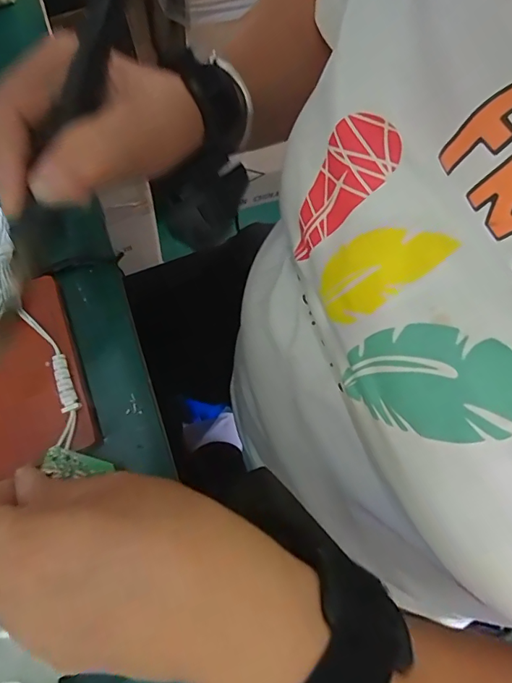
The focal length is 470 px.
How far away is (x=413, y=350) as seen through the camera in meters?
0.163

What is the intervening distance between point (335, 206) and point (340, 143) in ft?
0.081

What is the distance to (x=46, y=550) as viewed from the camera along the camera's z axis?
0.479ft

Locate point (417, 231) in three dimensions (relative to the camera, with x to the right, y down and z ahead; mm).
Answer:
(54, -40, 166)

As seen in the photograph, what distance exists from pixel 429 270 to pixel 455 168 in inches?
1.38

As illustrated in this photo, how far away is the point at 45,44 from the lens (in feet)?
0.544

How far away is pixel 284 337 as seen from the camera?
0.274 m

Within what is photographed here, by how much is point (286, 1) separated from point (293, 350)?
20.9 centimetres

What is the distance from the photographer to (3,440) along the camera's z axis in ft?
0.761

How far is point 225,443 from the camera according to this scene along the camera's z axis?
730 millimetres

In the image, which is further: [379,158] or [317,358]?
[317,358]

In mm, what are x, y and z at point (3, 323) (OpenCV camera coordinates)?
(-133, -11, 231)

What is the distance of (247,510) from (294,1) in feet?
0.926

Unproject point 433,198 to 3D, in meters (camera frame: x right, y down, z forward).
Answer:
(0.060, -0.051, 0.165)

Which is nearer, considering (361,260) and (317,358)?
(361,260)

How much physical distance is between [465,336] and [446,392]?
18mm

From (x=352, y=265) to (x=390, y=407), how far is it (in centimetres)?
5.4

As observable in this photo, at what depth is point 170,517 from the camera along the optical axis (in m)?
0.161

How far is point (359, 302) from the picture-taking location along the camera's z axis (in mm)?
181

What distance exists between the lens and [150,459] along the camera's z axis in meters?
0.248
